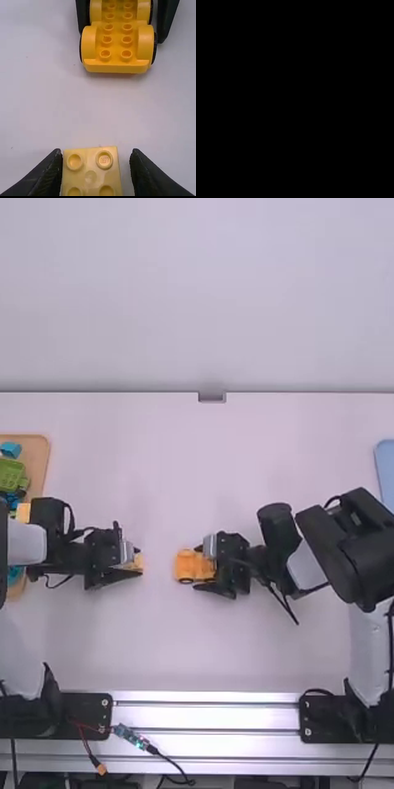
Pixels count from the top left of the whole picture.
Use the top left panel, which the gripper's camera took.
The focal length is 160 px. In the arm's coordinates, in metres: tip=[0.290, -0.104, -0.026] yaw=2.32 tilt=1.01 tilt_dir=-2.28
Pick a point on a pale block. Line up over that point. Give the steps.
Pale block: at (90, 177)
Where the gripper would land: (95, 157)
Error right in the picture ≈ -0.001 m
Error up in the picture ≈ -0.011 m
Picture right, in the arm's axes = (cos(yaw), sin(yaw)) = (cos(2.32), sin(2.32)) = (-0.681, 0.732)
Picture up, in the arm's axes = (-sin(yaw), cos(yaw)) = (-0.732, -0.681)
Move = error right × picture right + error up × picture up = -0.001 × (-0.681, 0.732) + (-0.011) × (-0.732, -0.681) = (0.009, 0.007) m
New position = tip + move = (0.290, -0.104) + (0.009, 0.007) = (0.299, -0.097) m
Distance to move = √(0.009² + 0.007²) = 0.011 m
Lined up to begin with (within 0.02 m)? 0.011 < 0.02, so yes
